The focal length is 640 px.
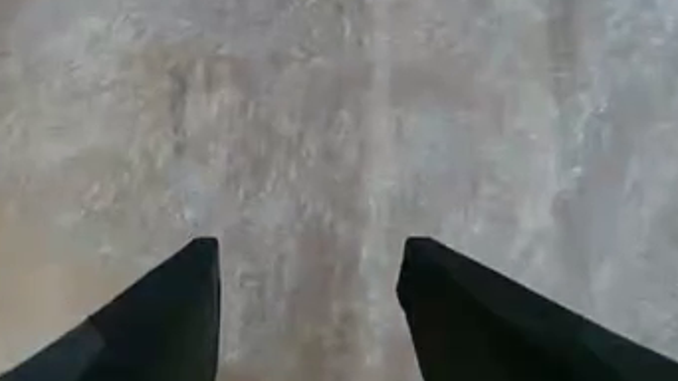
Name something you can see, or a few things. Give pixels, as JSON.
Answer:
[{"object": "sheet", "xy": [516, 28]}]

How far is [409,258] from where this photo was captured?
0.107 metres

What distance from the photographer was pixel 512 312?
0.079 m

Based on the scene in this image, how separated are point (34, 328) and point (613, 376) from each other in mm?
136

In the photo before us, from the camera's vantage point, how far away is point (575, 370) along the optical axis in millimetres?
66

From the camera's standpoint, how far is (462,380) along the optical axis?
3.43 inches

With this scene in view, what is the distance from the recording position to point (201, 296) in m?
0.083

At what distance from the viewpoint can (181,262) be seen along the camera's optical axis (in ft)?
0.297

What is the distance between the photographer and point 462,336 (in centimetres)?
8.6

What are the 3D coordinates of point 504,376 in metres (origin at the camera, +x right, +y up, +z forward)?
(0.018, -0.021, 0.076)

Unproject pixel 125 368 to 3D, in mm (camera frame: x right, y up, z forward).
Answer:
(-21, -17, 61)

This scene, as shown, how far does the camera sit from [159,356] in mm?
64
